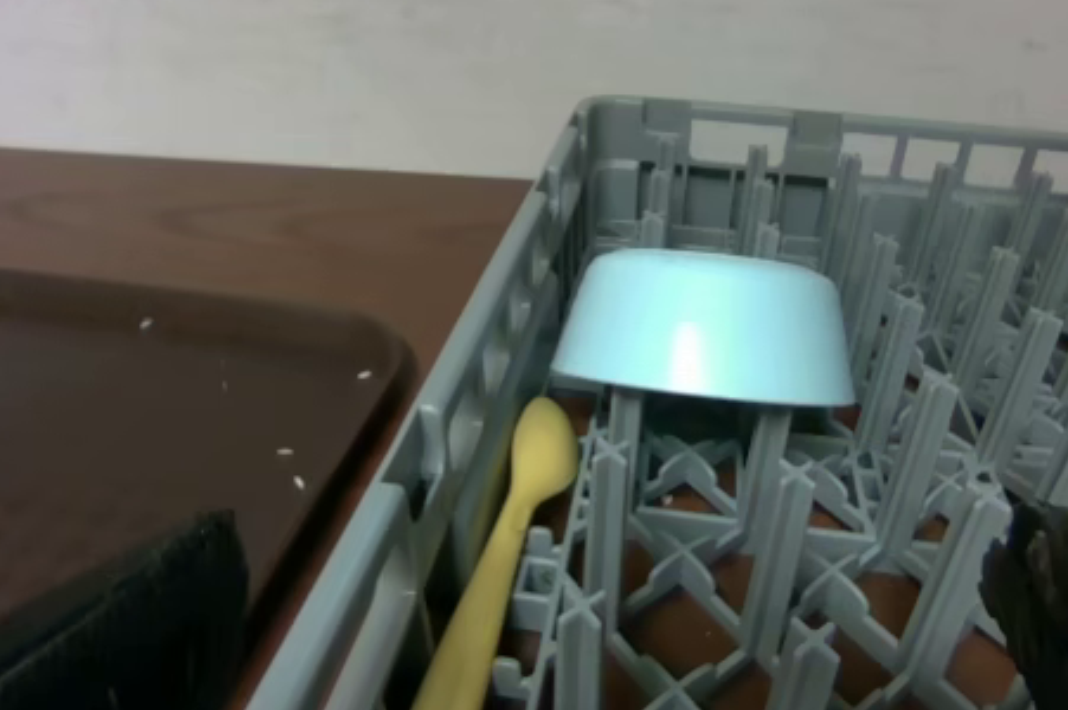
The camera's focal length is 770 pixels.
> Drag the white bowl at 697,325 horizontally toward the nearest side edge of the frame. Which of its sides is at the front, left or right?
right
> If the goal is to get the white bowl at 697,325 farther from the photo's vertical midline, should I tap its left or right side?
left
